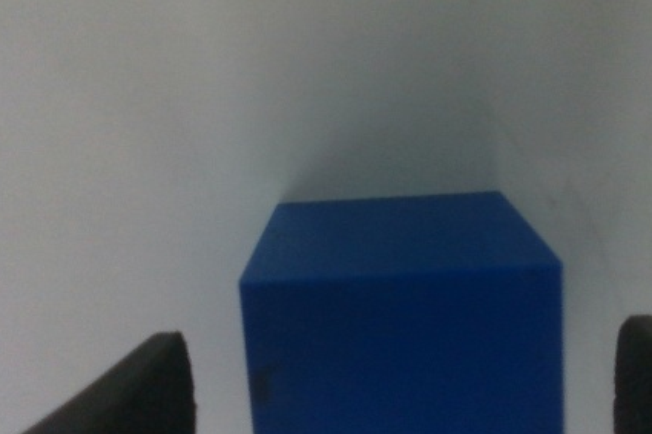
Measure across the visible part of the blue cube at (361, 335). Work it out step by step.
Actual span ≈ 5.0 cm
Edge pixels: (245, 337), (562, 333)
Span in the image = √((562 − 245)² + (337 − 333)²) = 317 px
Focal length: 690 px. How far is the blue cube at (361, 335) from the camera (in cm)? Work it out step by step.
Distance = focal length × actual span ÷ span in the image = 690 × 5.0 ÷ 317 = 10.9 cm
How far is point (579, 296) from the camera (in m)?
0.161
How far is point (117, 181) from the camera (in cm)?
14.8
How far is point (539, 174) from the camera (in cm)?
15.5
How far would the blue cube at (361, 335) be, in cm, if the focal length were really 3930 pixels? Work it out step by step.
Distance = focal length × actual span ÷ span in the image = 3930 × 5.0 ÷ 317 = 62.0 cm
